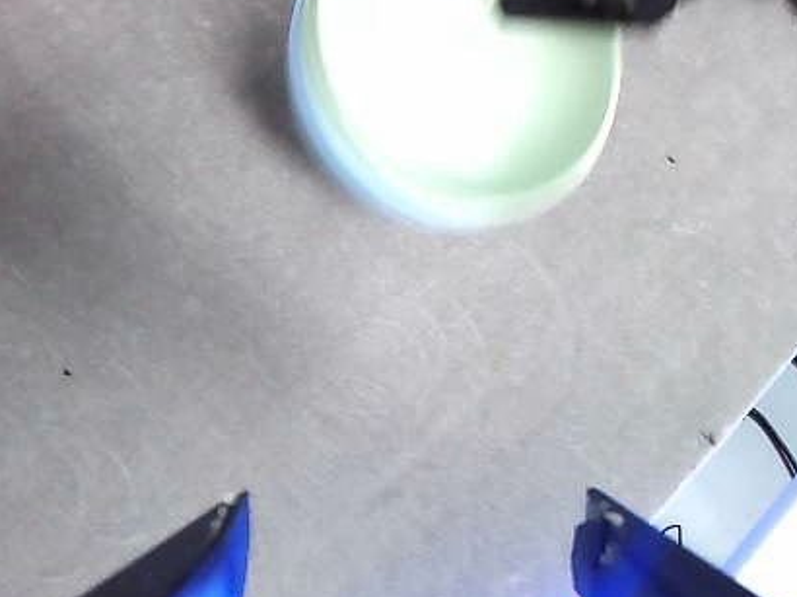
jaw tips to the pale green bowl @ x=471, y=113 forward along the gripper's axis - 11.4 inches
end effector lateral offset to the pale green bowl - 1.0 inches right
